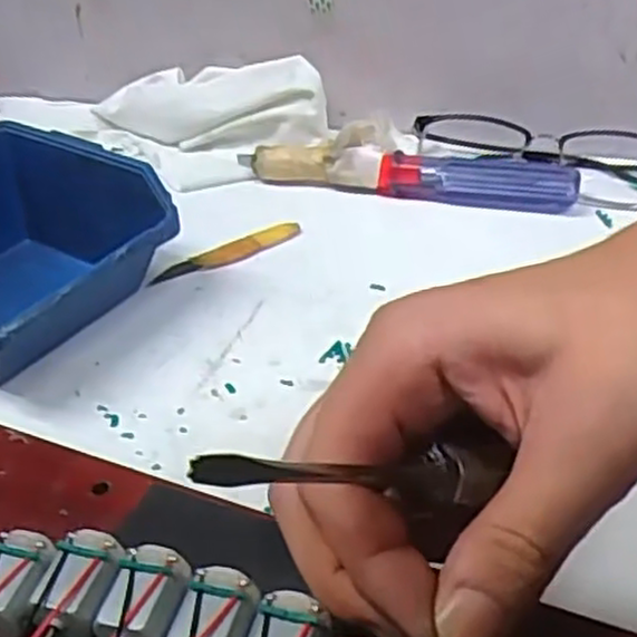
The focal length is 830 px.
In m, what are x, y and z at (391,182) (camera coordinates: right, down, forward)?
(0.038, -0.072, 0.447)

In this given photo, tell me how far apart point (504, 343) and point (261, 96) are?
32.1cm

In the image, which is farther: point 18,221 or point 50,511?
point 18,221

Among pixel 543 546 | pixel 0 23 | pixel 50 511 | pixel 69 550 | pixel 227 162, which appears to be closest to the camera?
pixel 543 546

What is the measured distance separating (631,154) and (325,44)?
18.1 cm

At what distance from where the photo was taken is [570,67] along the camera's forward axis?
45.4 cm

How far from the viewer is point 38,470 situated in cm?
27.0

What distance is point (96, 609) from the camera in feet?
0.691

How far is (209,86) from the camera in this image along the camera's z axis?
506 mm

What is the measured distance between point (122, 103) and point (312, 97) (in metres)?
0.128

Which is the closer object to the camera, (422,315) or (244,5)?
(422,315)

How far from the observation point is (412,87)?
0.487 m

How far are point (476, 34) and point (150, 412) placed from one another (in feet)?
0.915

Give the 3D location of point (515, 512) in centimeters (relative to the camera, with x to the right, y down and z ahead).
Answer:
(4.6, 4.5, 19.3)

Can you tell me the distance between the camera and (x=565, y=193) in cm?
42.4

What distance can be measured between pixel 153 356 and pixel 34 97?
0.312 metres

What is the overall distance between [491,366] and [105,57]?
43.1cm

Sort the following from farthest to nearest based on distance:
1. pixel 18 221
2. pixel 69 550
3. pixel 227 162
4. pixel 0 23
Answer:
pixel 0 23
pixel 227 162
pixel 18 221
pixel 69 550

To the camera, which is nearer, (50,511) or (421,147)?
(50,511)

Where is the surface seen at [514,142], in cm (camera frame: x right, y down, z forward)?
(10.6, -9.5, 45.8)

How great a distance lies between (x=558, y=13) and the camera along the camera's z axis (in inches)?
17.49

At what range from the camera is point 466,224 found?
0.445 m

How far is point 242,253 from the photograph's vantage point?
16.20 inches
